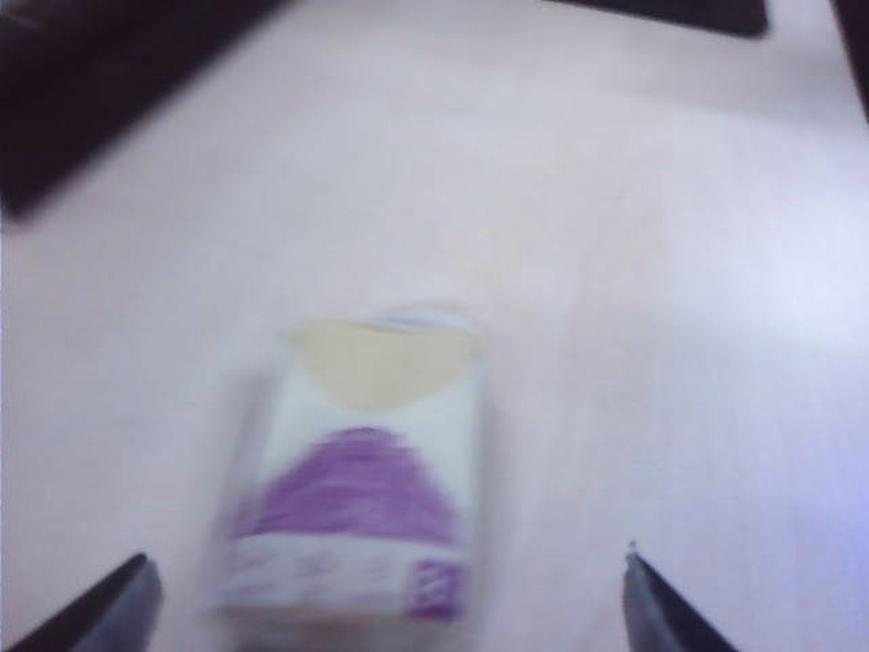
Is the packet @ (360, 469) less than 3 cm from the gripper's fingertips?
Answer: no
